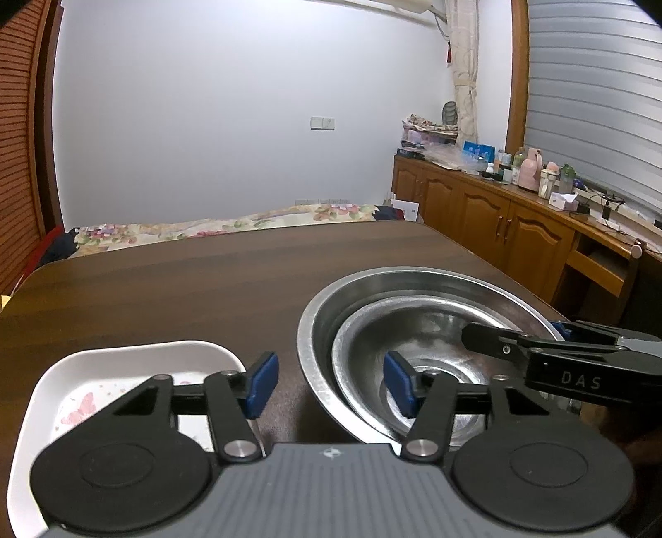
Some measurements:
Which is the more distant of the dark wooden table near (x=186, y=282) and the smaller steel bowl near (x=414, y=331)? the dark wooden table
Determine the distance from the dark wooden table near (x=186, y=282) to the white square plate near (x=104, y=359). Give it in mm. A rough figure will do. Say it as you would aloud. one hundred fifty-six millimetres
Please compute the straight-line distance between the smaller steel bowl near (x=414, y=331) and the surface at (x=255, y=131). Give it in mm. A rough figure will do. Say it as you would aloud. one thousand nine hundred seventy-one millimetres
